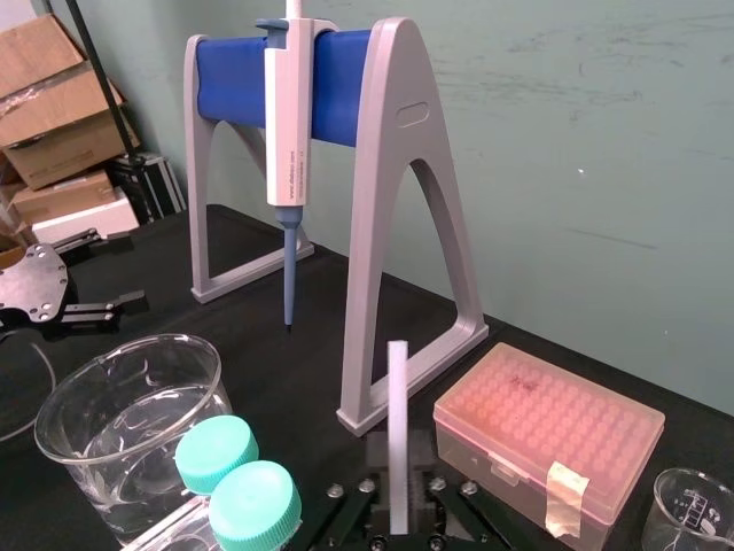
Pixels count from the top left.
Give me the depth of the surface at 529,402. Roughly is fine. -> 292 millimetres
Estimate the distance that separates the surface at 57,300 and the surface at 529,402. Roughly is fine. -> 349 millimetres
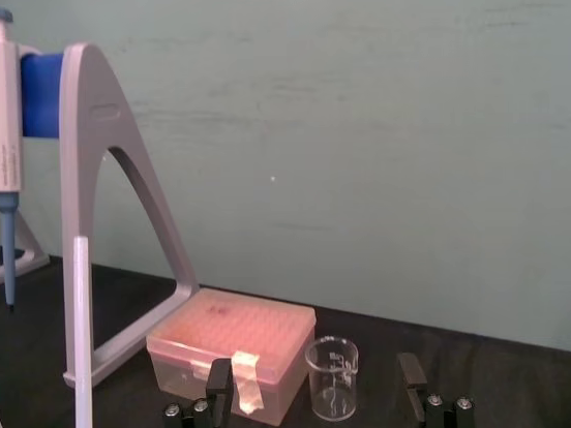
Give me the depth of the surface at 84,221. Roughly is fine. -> 325 millimetres
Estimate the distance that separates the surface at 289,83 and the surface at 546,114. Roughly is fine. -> 369 millimetres
